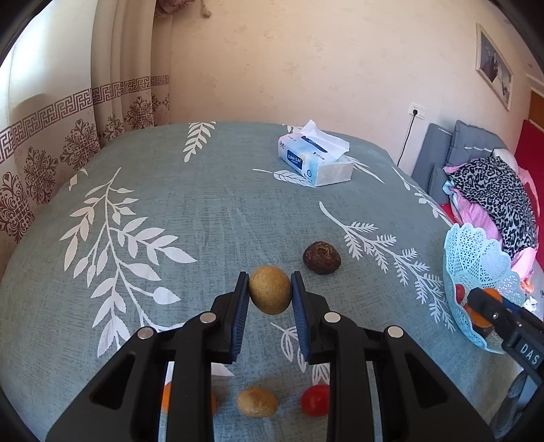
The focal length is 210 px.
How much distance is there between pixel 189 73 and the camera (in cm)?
78.2

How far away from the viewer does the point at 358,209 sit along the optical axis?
1.013ft

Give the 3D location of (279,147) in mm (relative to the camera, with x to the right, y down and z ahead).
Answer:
(19, -152, 394)

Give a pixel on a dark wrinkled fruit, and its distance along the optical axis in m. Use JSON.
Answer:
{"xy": [321, 257], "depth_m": 0.210}

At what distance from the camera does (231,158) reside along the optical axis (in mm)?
377

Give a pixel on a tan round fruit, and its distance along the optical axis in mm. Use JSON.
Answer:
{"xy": [270, 289], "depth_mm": 107}

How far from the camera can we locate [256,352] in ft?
0.493

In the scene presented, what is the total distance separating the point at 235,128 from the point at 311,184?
9.64 inches

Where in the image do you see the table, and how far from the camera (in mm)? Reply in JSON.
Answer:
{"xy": [135, 190], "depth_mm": 278}

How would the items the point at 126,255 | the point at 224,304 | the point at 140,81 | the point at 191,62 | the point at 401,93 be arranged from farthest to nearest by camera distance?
1. the point at 401,93
2. the point at 191,62
3. the point at 140,81
4. the point at 126,255
5. the point at 224,304

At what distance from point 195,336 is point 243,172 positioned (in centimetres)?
30.6

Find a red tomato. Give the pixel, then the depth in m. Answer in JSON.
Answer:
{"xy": [315, 401], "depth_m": 0.107}

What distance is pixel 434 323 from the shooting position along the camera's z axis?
6.70 inches

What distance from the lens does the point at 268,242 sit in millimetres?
243

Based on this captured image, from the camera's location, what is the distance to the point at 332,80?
2.930 ft

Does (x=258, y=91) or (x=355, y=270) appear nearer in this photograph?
(x=355, y=270)

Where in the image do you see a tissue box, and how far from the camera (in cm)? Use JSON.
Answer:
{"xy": [314, 159], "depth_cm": 32.0}

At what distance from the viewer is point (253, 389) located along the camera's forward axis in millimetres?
115

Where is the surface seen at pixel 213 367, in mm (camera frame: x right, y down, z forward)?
(-45, 114, 134)

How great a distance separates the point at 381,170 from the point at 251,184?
0.327 meters

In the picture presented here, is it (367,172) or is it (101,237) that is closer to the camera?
(101,237)

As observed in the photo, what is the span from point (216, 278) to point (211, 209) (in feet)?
0.340
